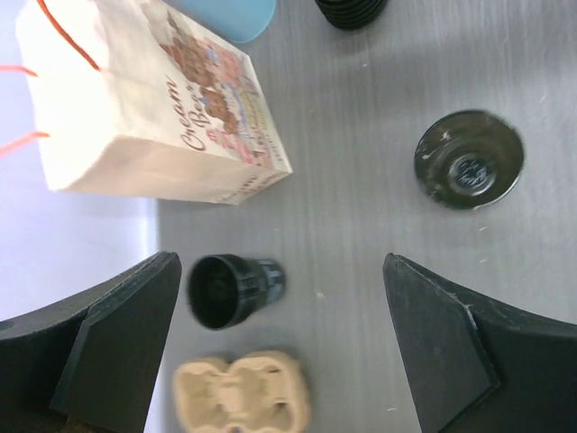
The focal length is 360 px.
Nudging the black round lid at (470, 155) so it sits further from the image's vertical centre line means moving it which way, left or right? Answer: Right
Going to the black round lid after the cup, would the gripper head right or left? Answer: Right
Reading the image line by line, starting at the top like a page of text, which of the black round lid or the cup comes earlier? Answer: The black round lid
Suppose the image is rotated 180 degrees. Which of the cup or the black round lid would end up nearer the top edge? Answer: The cup
